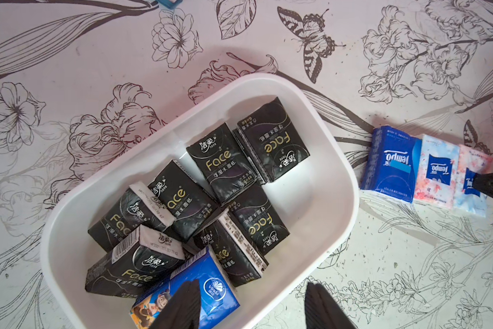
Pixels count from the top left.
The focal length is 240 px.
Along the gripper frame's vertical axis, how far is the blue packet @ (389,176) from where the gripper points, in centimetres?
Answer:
Down by 4.0 cm.
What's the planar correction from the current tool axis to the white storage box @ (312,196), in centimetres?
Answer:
Right by 6.7 cm and down by 6.5 cm.
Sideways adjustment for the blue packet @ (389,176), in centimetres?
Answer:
Right by 14.9 cm.
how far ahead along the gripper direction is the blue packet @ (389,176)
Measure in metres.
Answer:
0.161 m.
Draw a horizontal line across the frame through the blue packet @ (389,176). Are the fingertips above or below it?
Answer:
Below.
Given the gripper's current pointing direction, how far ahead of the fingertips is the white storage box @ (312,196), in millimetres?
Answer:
160 mm.
